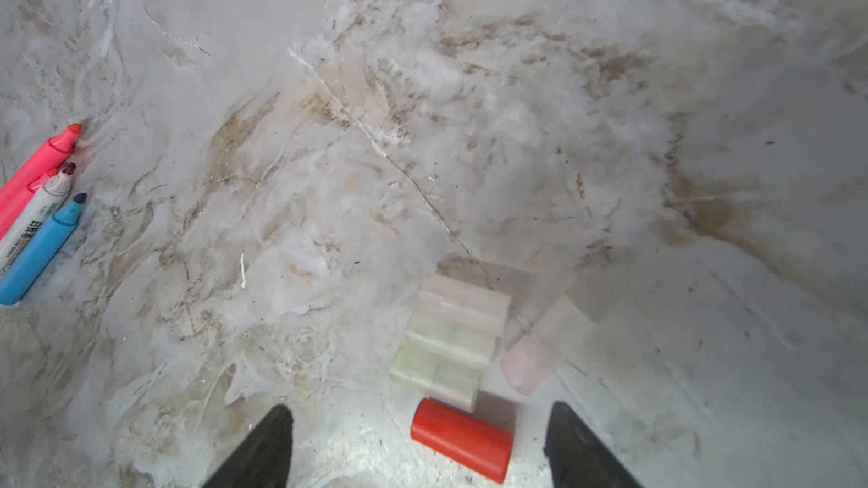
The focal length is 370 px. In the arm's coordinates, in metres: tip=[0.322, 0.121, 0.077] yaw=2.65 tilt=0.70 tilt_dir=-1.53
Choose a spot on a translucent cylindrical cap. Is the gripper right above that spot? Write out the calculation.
Translucent cylindrical cap: at (447, 381)
Going straight down, the gripper lands at: (475, 371)
Error right in the image ≈ -0.012 m
Error up in the image ≈ -0.005 m
Image right, in the arm's axes = (cos(yaw), sin(yaw)) = (cos(2.65), sin(2.65)) = (-0.882, 0.472)
Image up, in the arm's axes = (-sin(yaw), cos(yaw)) = (-0.472, -0.882)
Move = error right × image right + error up × image up = -0.012 × (-0.882, 0.472) + (-0.005) × (-0.472, -0.882) = (0.013, -0.001) m
New position = tip + move = (0.322, 0.121) + (0.013, -0.001) = (0.335, 0.120) m
Length of the move = √(0.013² + (-0.001)²) = 0.013 m
Lined up (within 0.02 m)? 0.013 < 0.02, so yes
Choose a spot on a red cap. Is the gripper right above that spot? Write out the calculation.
Red cap: at (444, 429)
Going straight down, the gripper lands at: (475, 371)
Error right in the image ≈ -0.011 m
Error up in the image ≈ -0.021 m
Image right, in the arm's axes = (cos(yaw), sin(yaw)) = (cos(2.65), sin(2.65)) = (-0.882, 0.472)
Image up, in the arm's axes = (-sin(yaw), cos(yaw)) = (-0.472, -0.882)
Move = error right × image right + error up × image up = -0.011 × (-0.882, 0.472) + (-0.021) × (-0.472, -0.882) = (0.020, 0.013) m
New position = tip + move = (0.322, 0.121) + (0.020, 0.013) = (0.342, 0.134) m
Length of the move = √(0.020² + 0.013²) = 0.024 m
Lined up (within 0.02 m)? 0.024 ≥ 0.02, so no
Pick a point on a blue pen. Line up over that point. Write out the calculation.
Blue pen: at (59, 227)
Going straight down, the gripper lands at: (475, 371)
Error right in the image ≈ -0.297 m
Error up in the image ≈ 0.060 m
Image right, in the arm's axes = (cos(yaw), sin(yaw)) = (cos(2.65), sin(2.65)) = (-0.882, 0.472)
Image up, in the arm's axes = (-sin(yaw), cos(yaw)) = (-0.472, -0.882)
Move = error right × image right + error up × image up = -0.297 × (-0.882, 0.472) + 0.060 × (-0.472, -0.882) = (0.234, -0.193) m
New position = tip + move = (0.322, 0.121) + (0.234, -0.193) = (0.556, -0.072) m
Length of the move = √(0.234² + (-0.193)²) = 0.303 m
Lined up before the move (within 0.02 m)? 0.303 ≥ 0.02, so no
